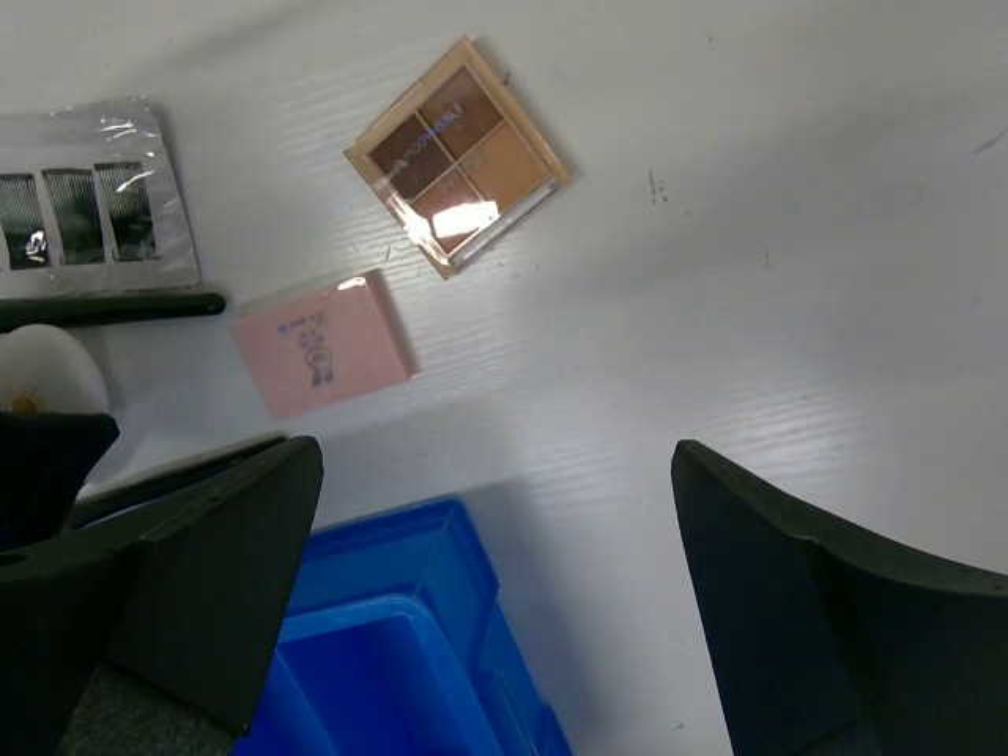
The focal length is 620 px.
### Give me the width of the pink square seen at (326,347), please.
about 4.9 cm

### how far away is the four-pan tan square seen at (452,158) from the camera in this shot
about 25.1 cm

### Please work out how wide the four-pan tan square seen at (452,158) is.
about 6.7 cm

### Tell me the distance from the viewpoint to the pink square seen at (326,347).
about 28.1 cm

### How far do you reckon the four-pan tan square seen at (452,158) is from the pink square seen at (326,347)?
about 10.1 cm

